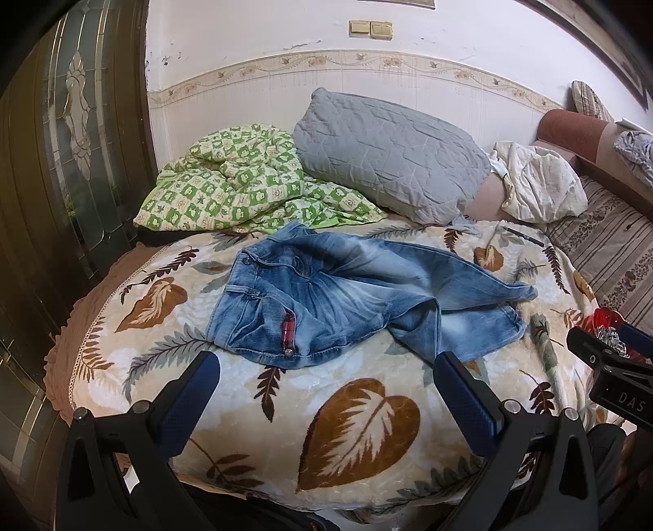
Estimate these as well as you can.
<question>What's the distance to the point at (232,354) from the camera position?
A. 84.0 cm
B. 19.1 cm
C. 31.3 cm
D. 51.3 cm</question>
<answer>C</answer>
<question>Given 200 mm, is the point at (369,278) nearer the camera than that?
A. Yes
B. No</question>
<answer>B</answer>
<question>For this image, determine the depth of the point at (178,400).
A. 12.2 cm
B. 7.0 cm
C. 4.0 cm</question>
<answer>B</answer>
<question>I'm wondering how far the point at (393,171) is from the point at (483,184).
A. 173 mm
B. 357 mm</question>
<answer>B</answer>
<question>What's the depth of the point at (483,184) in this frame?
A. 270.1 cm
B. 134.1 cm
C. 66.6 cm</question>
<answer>C</answer>
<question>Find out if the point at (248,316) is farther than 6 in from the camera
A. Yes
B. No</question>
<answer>A</answer>
